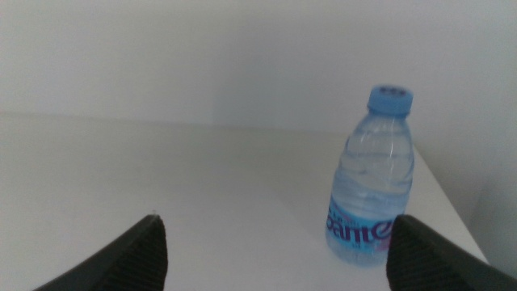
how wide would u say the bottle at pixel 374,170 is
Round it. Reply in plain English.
I'd say 6 centimetres.
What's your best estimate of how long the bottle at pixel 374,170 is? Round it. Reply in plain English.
17 centimetres or so.
